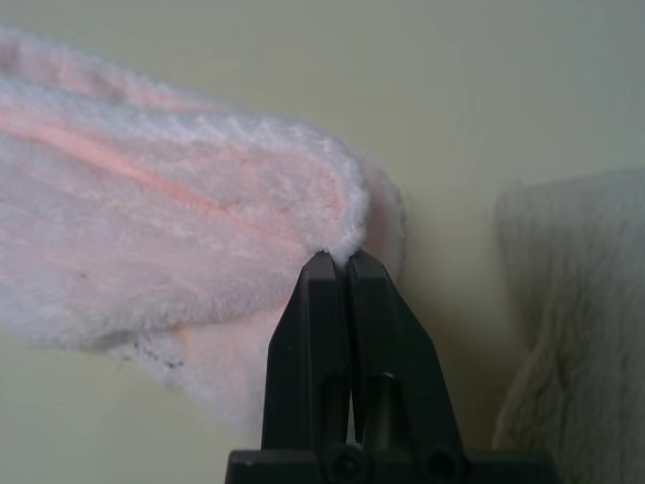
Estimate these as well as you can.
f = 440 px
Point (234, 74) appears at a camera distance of 0.197 meters.
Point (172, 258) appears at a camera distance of 0.154 meters.
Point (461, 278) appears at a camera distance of 0.173 meters.
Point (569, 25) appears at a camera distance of 0.193 meters.
